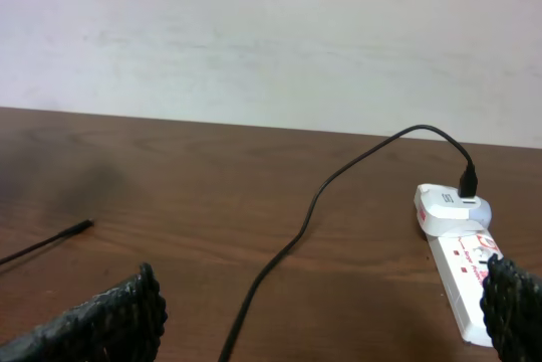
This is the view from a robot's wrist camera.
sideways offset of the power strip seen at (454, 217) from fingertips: right by 0.14 metres
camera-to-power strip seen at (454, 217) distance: 0.32 metres
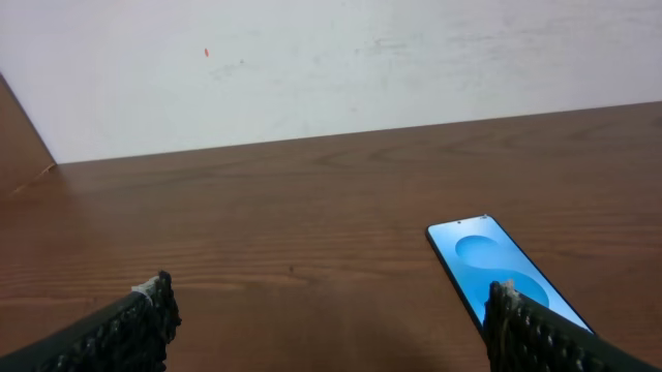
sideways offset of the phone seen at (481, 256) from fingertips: right by 0.14 metres
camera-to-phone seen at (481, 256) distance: 0.31 metres
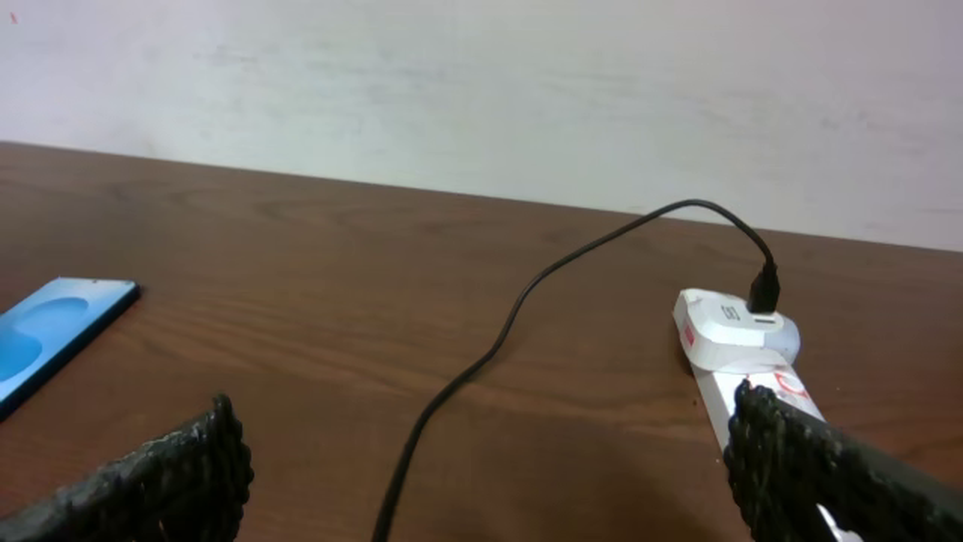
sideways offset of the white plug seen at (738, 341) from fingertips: right by 0.17 metres
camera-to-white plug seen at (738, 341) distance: 0.31 metres
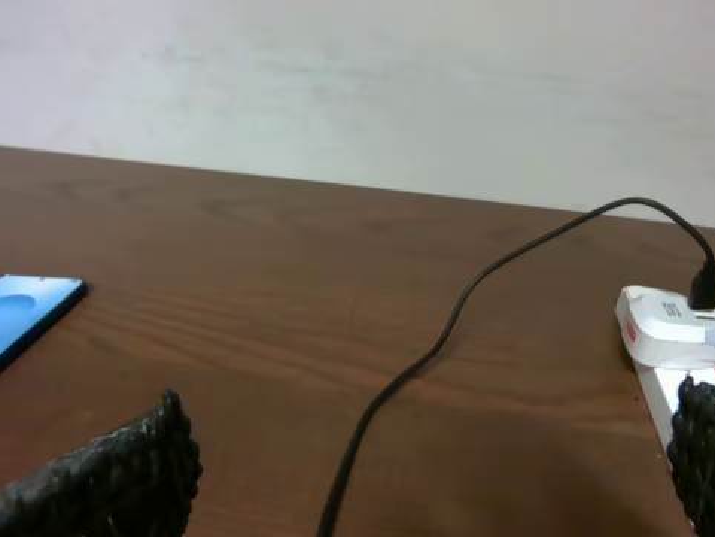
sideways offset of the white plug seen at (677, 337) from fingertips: right by 0.16 metres
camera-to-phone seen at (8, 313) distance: 0.36 metres
